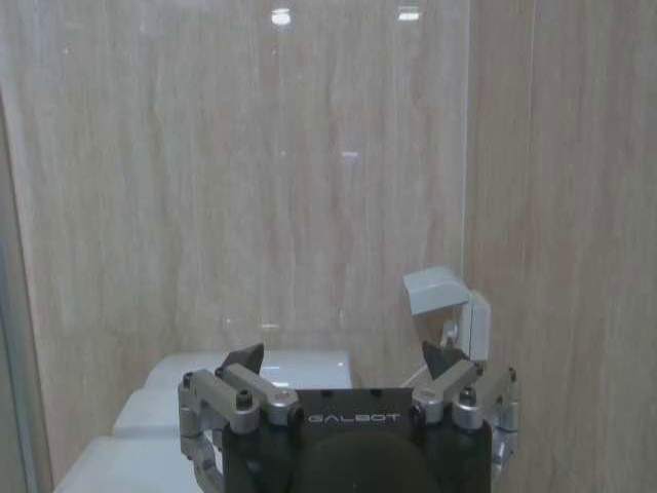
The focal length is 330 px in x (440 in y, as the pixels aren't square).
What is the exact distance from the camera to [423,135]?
0.764m

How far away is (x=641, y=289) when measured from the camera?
12.98 inches

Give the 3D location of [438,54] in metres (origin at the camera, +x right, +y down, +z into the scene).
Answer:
(0.240, -0.325, 0.746)

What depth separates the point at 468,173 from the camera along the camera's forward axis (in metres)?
0.756

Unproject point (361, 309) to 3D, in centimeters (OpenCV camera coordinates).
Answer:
(7.3, 11.0, 81.2)

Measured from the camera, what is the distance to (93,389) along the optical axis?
852mm

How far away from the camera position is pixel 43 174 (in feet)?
2.606

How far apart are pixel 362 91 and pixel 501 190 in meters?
0.337

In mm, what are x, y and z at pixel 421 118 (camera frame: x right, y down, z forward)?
(204, -222, 760)

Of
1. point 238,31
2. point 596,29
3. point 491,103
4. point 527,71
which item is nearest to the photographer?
point 596,29

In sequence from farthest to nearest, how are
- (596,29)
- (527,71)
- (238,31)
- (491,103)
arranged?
(238,31)
(491,103)
(527,71)
(596,29)

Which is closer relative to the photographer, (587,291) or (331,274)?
(587,291)

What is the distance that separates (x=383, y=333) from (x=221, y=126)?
1.736ft

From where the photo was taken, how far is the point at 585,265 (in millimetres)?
403

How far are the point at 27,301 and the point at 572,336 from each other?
3.746 ft

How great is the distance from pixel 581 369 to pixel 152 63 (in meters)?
0.905

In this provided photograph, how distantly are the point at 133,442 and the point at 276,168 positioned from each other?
0.483 m

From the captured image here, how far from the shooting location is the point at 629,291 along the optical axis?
34.3 cm

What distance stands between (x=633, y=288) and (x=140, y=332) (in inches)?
36.93

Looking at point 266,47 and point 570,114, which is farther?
point 266,47

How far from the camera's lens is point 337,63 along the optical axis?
29.46 inches

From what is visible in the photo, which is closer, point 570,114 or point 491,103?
point 570,114

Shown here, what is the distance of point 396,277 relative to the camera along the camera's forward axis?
2.634 ft
